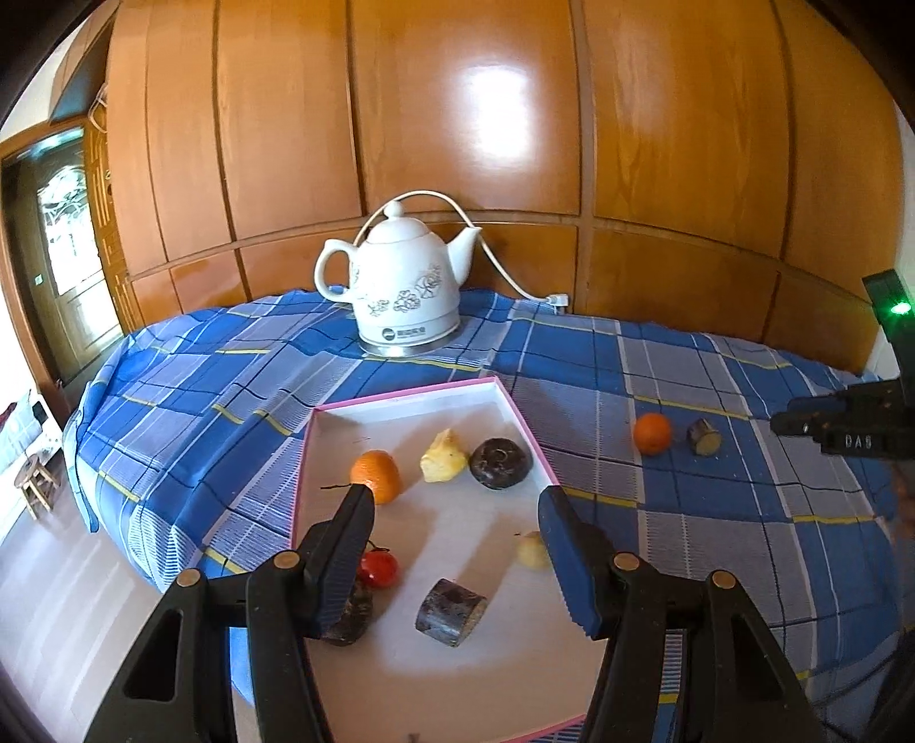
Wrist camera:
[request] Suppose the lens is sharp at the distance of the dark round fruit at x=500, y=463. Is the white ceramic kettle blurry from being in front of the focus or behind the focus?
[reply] behind the focus
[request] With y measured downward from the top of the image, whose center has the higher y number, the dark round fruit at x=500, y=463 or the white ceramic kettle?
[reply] the dark round fruit
